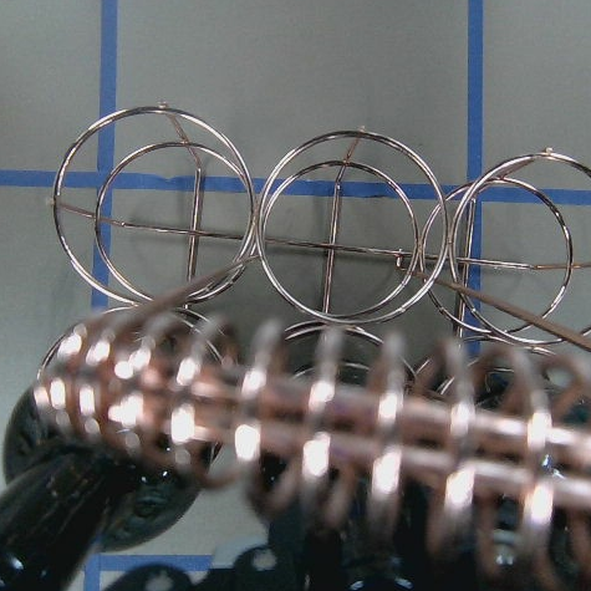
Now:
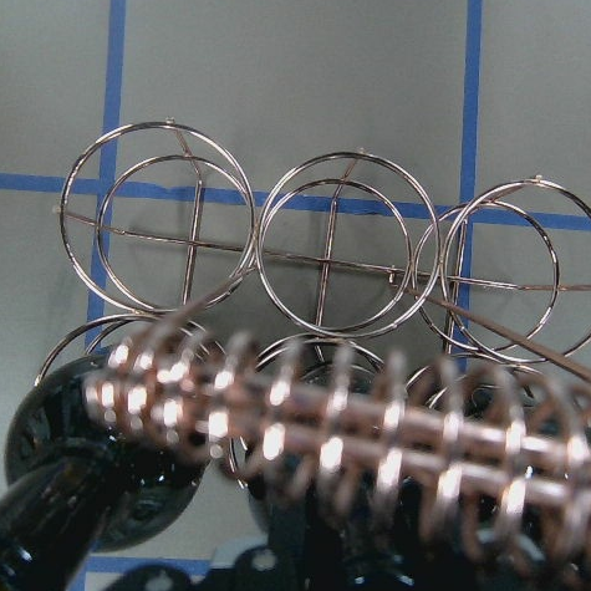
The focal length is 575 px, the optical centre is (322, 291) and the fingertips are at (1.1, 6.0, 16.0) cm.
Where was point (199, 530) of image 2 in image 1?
[213, 525]
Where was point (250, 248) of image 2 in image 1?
[250, 235]
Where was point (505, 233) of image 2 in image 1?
[516, 212]
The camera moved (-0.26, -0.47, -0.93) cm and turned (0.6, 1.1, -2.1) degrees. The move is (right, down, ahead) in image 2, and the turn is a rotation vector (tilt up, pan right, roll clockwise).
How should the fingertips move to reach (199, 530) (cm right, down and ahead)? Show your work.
Same point in image 1: (213, 525)
Lens distortion: small
With the camera's turn undone = (213, 525) rotated by (-0.6, -1.1, 2.1) degrees = (192, 529)
Disparity in x = 192 − 199 = -7 px, too small to triangulate
Depth by eye ≈ 36.8 cm
Right of the camera = (x − centre x) × depth / focal length = (199 − 322) × 36.8 / 575 = -7.9 cm
Down from the camera = (y − centre y) × depth / focal length = (530 − 291) × 36.8 / 575 = 15.3 cm
Offset = (right, down, depth) − fingertips = (-7.9, 15.3, 36.8) − (1.1, 6.0, 16.0) = (-9.0, 9.3, 20.8) cm
Would the fingertips close on that exact spot? no
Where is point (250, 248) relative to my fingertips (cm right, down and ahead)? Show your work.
Same point in image 1: (250, 235)
Lens distortion: small, but the point shifts too little to triangulate reliably
Depth by eye ≈ 35.2 cm
Right of the camera = (x − centre x) × depth / focal length = (250 − 322) × 35.2 / 575 = -4.4 cm
Down from the camera = (y − centre y) × depth / focal length = (248 − 291) × 35.2 / 575 = -2.6 cm
Offset = (right, down, depth) − fingertips = (-4.4, -2.6, 35.2) − (1.1, 6.0, 16.0) = (-5.5, -8.6, 19.2) cm
Would the fingertips close on that exact spot? no
